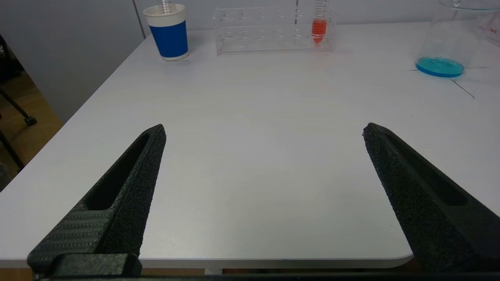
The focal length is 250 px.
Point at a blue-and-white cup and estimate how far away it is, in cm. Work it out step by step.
Position in the image: (168, 31)
Edges: (153, 37), (185, 24)
Span in pixels = √((185 − 153)² + (37 − 24)²) = 35 px
Real span ≈ 6.9 cm
Distance = focal length × real span ÷ span in pixels = 250 × 6.9 ÷ 35 = 49.3 cm
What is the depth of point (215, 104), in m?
0.393
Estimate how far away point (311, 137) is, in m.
0.324
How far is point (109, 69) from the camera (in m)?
0.797
